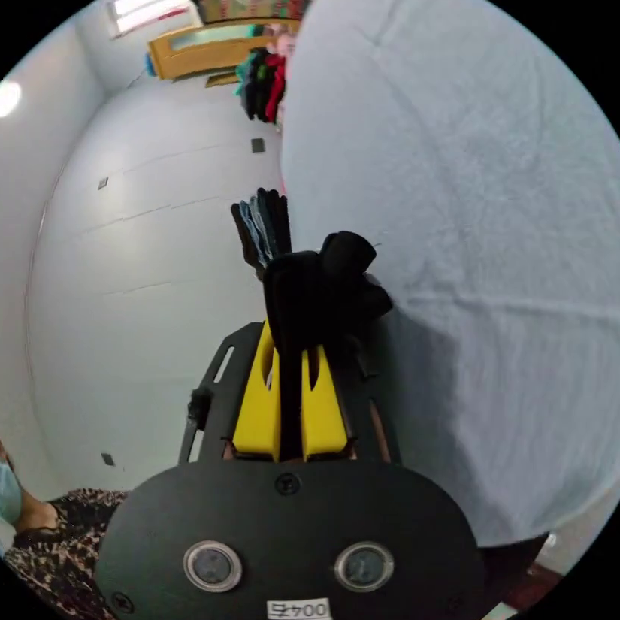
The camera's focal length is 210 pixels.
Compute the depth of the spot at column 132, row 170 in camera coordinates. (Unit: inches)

48.2 in

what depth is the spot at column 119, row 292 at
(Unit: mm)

1141 mm

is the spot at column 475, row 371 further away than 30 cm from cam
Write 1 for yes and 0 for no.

0

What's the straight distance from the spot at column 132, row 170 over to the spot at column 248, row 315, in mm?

1761 mm

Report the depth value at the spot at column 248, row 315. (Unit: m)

1.314 m

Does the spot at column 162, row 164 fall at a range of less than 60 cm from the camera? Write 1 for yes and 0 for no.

0

